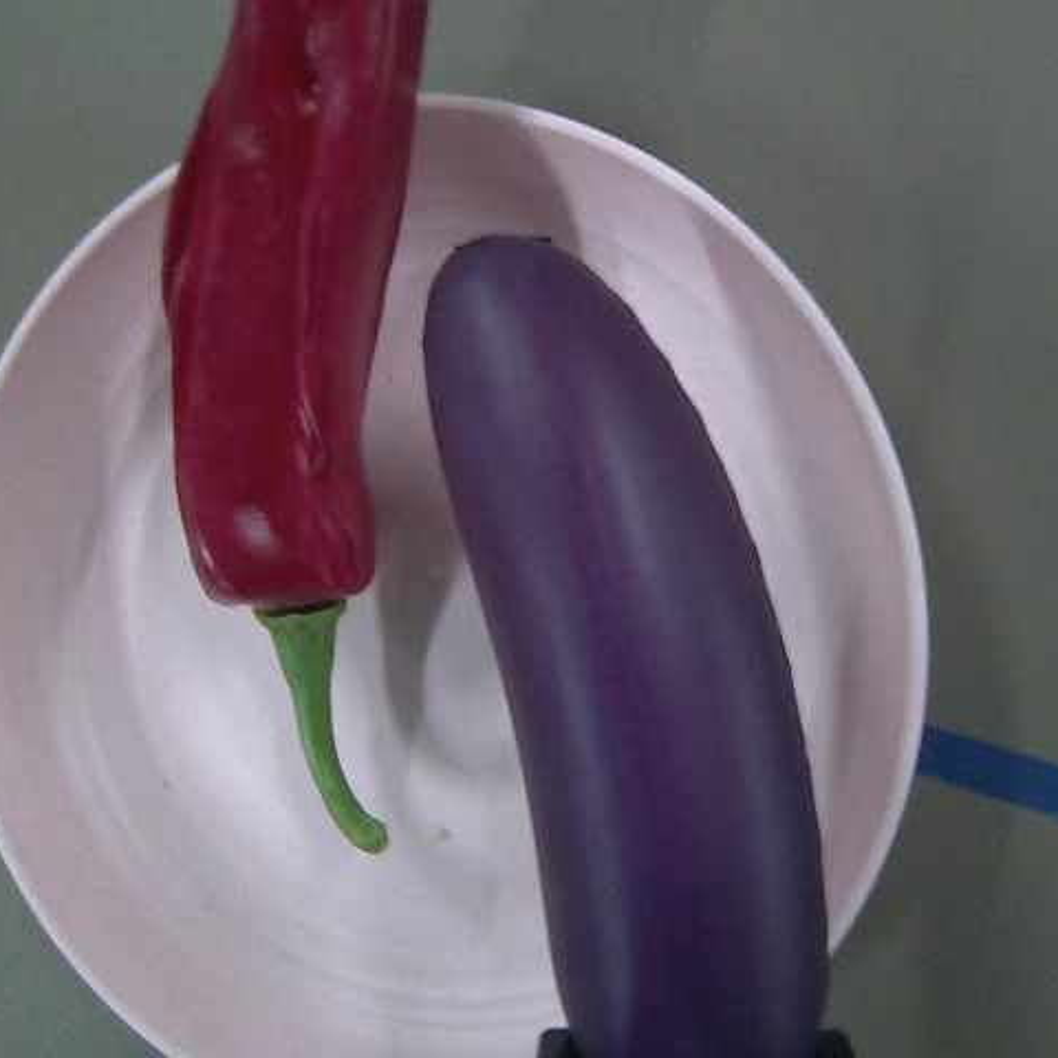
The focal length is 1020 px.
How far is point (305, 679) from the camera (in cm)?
20.4
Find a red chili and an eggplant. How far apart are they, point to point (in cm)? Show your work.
Red chili: pixel (292, 287), depth: about 17.9 cm
Eggplant: pixel (631, 728), depth: about 14.8 cm
Offset in the image plane: about 9.3 cm
Depth offset = 17.9 - 14.8 = 3.1 cm
Total distance = sqrt(offset in the image plane^2 + depth offset^2) = sqrt(9.3^2 + 3.1^2) = 9.8 cm
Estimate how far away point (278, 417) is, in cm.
18.3
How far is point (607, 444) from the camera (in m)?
0.154
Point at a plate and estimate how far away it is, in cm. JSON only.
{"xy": [115, 882], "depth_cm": 22.5}
